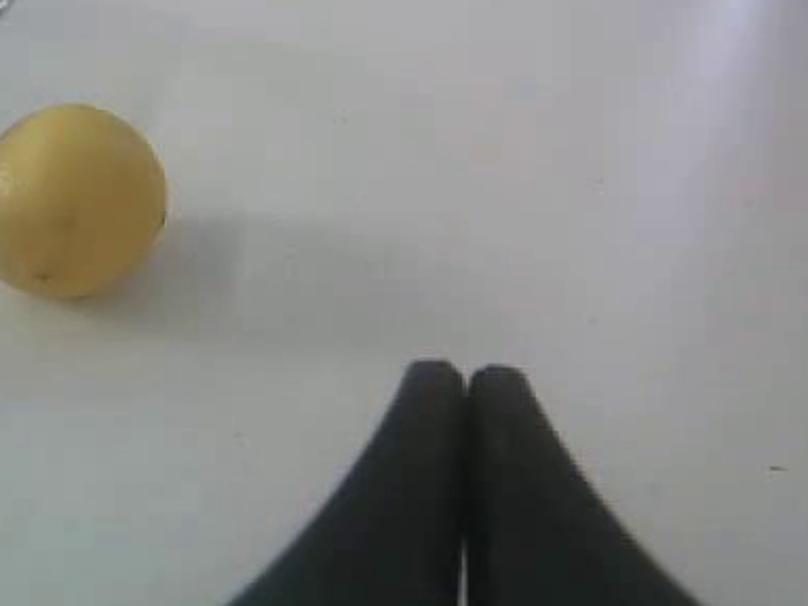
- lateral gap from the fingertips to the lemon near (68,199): Left by 0.12 meters.
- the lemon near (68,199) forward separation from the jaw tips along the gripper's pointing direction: 0.19 meters.
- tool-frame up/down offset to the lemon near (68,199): Down by 0.05 meters.
